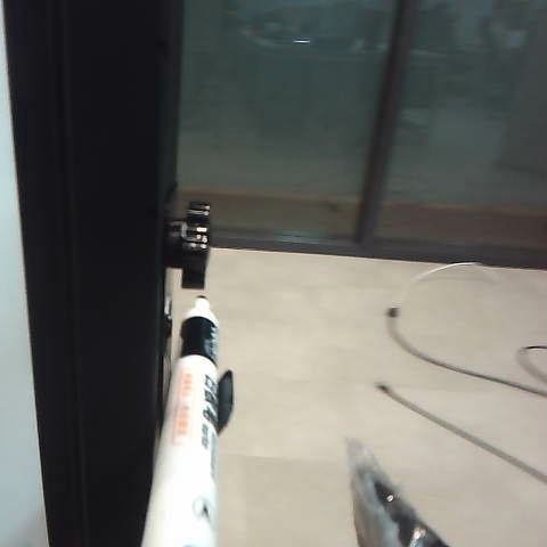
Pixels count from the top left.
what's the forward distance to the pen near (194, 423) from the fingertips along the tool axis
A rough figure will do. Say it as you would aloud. three centimetres
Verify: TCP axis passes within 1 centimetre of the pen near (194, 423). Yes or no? no
